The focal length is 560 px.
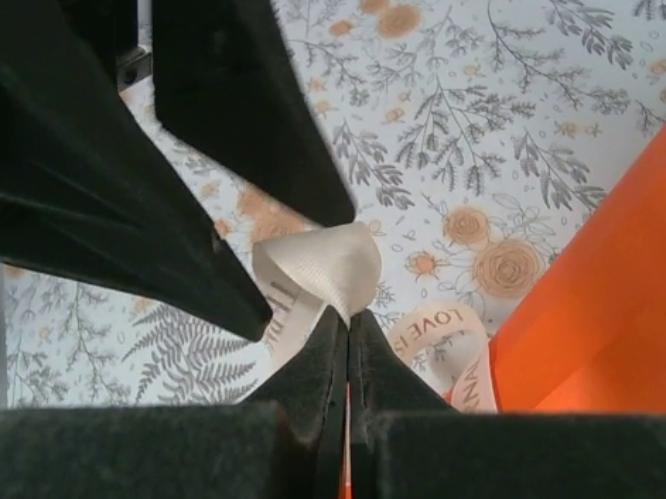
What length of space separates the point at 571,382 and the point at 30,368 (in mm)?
420

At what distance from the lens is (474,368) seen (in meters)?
0.261

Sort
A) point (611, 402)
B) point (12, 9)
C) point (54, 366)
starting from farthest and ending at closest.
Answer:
point (54, 366)
point (611, 402)
point (12, 9)

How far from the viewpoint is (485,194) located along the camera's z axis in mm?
372

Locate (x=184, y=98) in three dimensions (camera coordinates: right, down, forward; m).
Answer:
(-0.045, -0.046, 0.171)

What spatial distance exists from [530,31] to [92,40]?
0.368 meters

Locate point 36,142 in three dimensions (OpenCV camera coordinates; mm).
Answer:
(-67, -24, 128)

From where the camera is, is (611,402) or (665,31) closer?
(611,402)

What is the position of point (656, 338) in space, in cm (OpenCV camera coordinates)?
(11.7, 3.2, 19.4)

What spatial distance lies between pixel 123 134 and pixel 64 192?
27 millimetres

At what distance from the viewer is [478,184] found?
0.377 meters

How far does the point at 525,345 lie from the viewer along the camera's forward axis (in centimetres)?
24.7

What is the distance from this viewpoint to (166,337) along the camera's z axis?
41.9 centimetres

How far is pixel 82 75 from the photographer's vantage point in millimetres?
110

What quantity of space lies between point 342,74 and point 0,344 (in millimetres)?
373

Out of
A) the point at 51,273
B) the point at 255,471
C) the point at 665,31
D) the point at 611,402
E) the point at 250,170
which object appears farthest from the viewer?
the point at 665,31

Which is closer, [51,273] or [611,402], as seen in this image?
[51,273]

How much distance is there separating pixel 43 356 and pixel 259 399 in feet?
1.444

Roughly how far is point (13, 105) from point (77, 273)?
0.043 metres

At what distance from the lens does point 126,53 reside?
16.8 centimetres

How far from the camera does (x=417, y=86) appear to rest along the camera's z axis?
1.446ft

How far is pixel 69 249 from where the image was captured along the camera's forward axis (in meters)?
0.146

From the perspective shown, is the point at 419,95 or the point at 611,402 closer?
the point at 611,402
